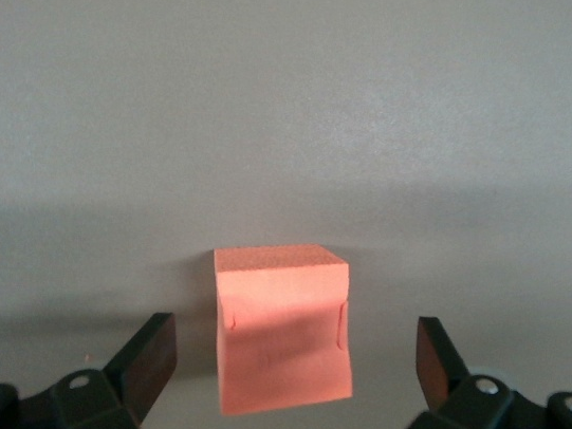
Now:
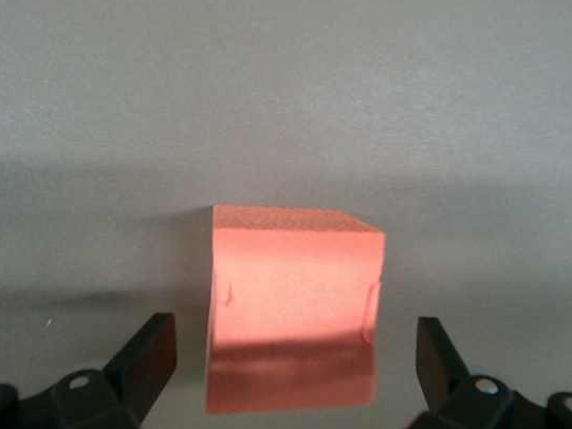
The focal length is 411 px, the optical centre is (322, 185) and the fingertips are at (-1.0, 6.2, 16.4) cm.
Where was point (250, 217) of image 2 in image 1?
[244, 258]
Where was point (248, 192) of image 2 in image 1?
[241, 236]
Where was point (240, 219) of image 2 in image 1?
[236, 261]
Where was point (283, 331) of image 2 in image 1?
[276, 346]
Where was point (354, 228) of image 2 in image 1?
[325, 261]
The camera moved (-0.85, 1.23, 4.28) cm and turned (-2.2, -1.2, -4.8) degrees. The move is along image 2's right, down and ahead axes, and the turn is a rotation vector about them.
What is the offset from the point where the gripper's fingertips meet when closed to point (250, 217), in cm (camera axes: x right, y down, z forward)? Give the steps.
Match in image 1: (244, 258)
Lens distortion: small
Corrected for the turn = (244, 258) rotated by (2.2, 1.2, 4.8) degrees = (248, 235)
Disparity in y = 235 − 217 = 18 px
Pixels from centre = 235 − 185 = 50 px
Depth = (focal length × move down − pixels from centre × move ahead) ÷ disparity = (411 × 1.23 − 50 × 4.28) ÷ 18 = (505.53 − 214) ÷ 18 = 291.53 ÷ 18 = 16.2 cm
Right of the camera = (x − centre x) × depth ÷ focal length = (250 − 322) × 16.2 ÷ 411 = -2.8 cm
Down from the camera = (y − centre y) × depth ÷ focal length = (217 − 185) × 16.2 ÷ 411 = 1.3 cm
Offset = (right, down, depth) − fingertips = (-2.8, 1.3, 16.2) − (-1.0, 6.2, 16.4) = (-1.8, -4.9, -0.2) cm
If I closed now, would that point be between the fingertips? no
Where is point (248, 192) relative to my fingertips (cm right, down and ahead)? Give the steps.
Match in image 1: (241, 236)
Lens distortion: small
Corrected for the turn = (241, 236) rotated by (2.2, 1.2, 4.8) degrees = (247, 213)
Disparity in y = 213 − 192 = 21 px
Pixels from centre = 213 − 185 = 28 px
Depth = (focal length × move down − pixels from centre × move ahead) ÷ disparity = (411 × 1.23 − 28 × 4.28) ÷ 21 = (505.53 − 119.84) ÷ 21 = 385.69 ÷ 21 = 18.4 cm
Right of the camera = (x − centre x) × depth ÷ focal length = (248 − 322) × 18.4 ÷ 411 = -3.3 cm
Down from the camera = (y − centre y) × depth ÷ focal length = (192 − 185) × 18.4 ÷ 411 = 0.3 cm
Offset = (right, down, depth) − fingertips = (-3.3, 0.3, 18.4) − (-1.0, 6.2, 16.4) = (-2.3, -5.9, 2.0) cm
If I closed now, would that point be between the fingertips? no
